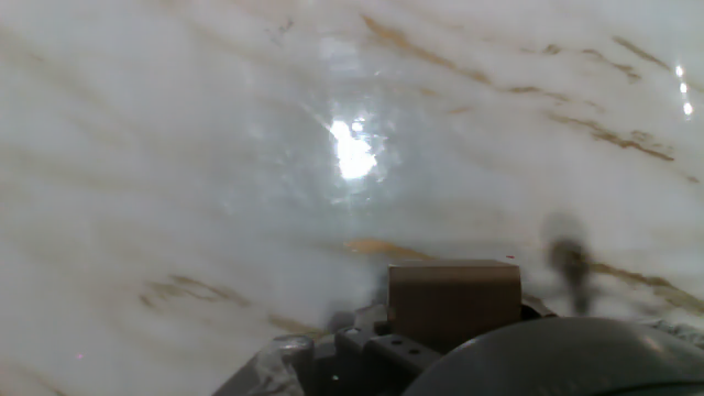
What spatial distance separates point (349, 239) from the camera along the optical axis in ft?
1.126

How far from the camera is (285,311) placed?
343 millimetres

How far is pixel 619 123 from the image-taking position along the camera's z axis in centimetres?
34.2

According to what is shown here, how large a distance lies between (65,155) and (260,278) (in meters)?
0.160

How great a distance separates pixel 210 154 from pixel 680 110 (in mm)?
324

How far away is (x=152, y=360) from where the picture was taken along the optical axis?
343 millimetres

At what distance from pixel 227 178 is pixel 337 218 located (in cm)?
8.1

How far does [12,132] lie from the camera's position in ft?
1.139

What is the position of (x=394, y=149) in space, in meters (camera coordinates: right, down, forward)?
(0.024, -0.036, 0.344)

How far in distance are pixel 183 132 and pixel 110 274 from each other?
4.32 inches

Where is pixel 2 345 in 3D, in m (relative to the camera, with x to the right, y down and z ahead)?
(-0.248, 0.100, 0.345)

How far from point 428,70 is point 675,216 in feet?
0.640

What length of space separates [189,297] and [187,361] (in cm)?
4.3

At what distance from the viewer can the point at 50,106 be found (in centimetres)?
34.7

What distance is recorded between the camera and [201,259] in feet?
1.129

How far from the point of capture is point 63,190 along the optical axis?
0.346m

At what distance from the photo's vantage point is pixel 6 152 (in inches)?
13.67

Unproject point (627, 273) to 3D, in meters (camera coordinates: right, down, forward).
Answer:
(0.182, 0.049, 0.339)
